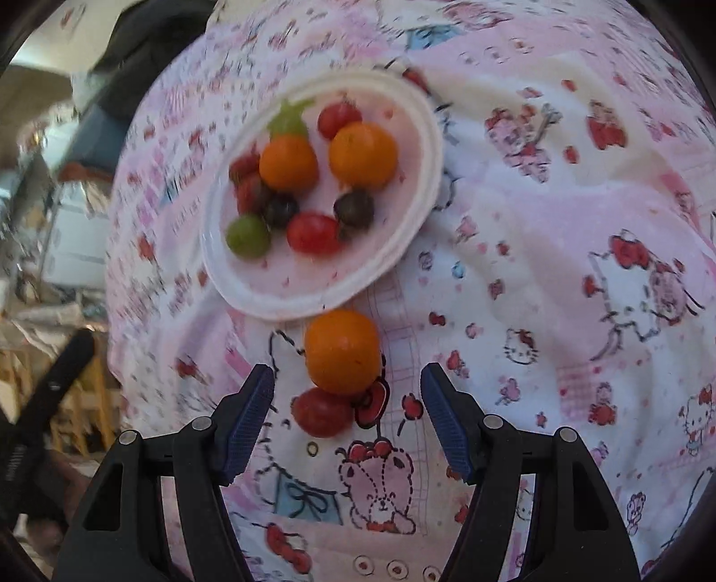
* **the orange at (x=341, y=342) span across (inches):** 1.4
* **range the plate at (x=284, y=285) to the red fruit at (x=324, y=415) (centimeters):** 8.8
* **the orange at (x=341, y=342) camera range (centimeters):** 12.7
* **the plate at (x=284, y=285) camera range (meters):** 0.182
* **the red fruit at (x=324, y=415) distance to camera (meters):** 0.137
